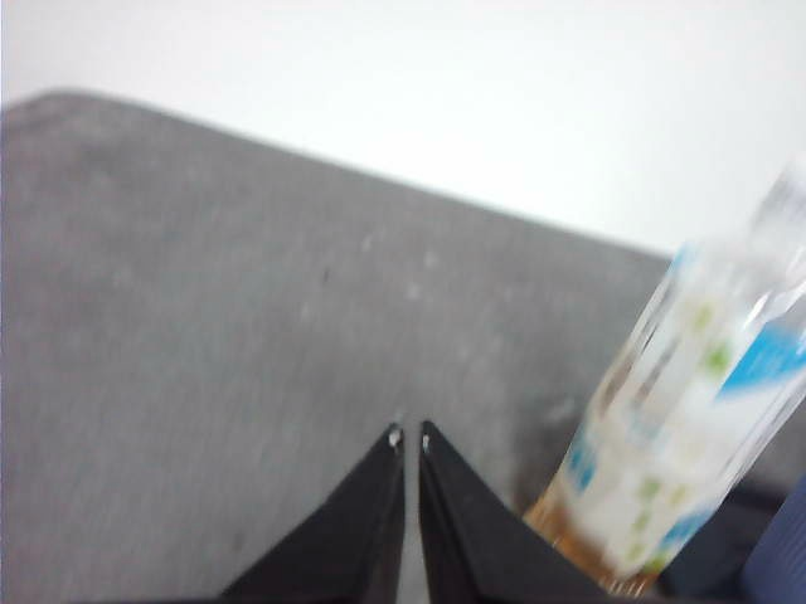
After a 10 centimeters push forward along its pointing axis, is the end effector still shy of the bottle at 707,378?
No
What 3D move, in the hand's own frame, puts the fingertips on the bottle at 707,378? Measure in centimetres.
Right: 10.3 centimeters, then down: 2.5 centimeters, then forward: 7.7 centimeters
